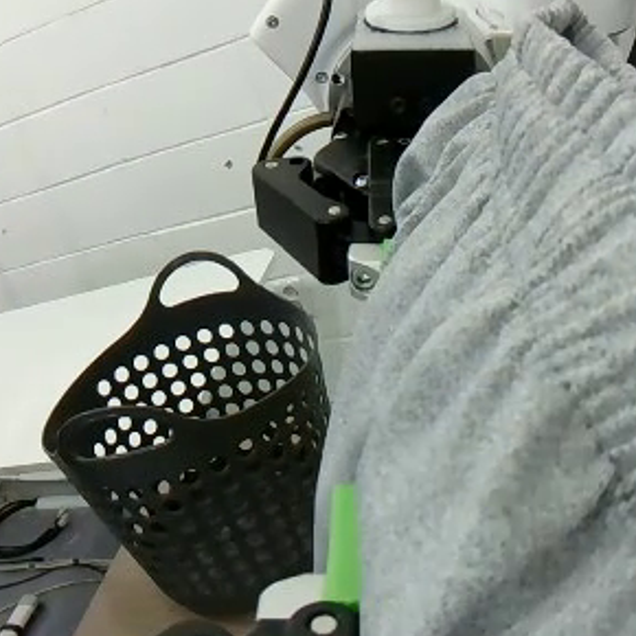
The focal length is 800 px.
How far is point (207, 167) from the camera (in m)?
1.77
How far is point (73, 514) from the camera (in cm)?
230.5
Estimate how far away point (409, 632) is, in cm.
8.3
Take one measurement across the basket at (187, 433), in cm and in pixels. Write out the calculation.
Actual span ≈ 23.6 cm
Edges: (131, 552), (311, 323)
Apparent span = √((311 - 131)² + (552 - 323)²) = 291 px
